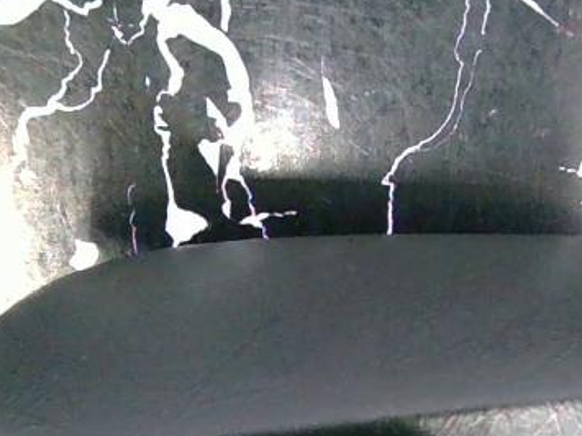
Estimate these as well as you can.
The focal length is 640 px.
Is the case seen at 433,354 on the left or right of the gripper as seen in the photo? Reply in plain English.
=> To reach the case seen at 433,354, the hand has to go right.
